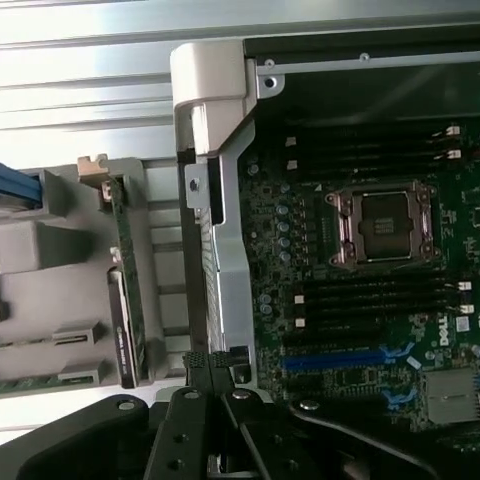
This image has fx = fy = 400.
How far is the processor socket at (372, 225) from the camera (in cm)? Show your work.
Actual span ≈ 8.6 cm
Edge pixels: (338, 228), (431, 221)
Span in pixels = sqrt((431 - 338)^2 + (228 - 221)^2) = 93 px
Depth = focal length * actual span / span in pixels = 400 * 8.6 / 93 = 37.0 cm
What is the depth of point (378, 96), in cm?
28.7
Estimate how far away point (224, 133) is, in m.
0.20
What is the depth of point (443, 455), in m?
0.08
